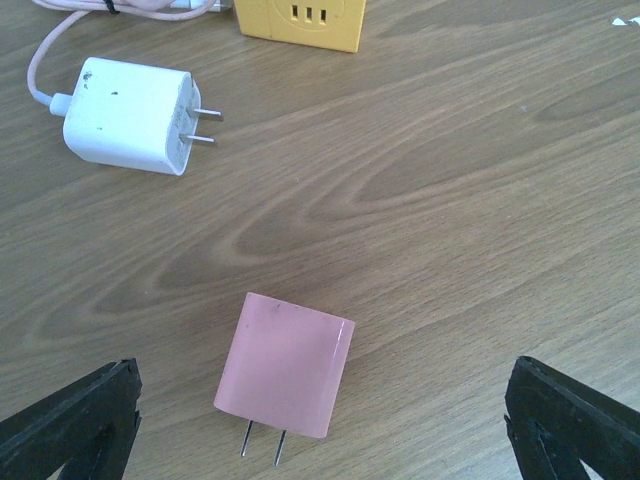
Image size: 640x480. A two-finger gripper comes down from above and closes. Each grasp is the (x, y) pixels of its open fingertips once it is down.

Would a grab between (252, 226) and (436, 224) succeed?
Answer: No

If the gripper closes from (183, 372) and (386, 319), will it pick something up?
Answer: Yes

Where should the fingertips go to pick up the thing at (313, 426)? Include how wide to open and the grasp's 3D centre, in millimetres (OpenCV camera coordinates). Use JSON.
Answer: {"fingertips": [[211, 337], [365, 383]], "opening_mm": 64, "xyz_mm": [-12, 46, 156]}

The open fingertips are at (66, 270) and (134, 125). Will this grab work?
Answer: No

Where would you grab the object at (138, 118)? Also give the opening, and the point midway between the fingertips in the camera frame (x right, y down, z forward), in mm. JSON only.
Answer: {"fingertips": [[127, 199], [185, 64]], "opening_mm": 70, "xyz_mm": [-73, -52, 177]}

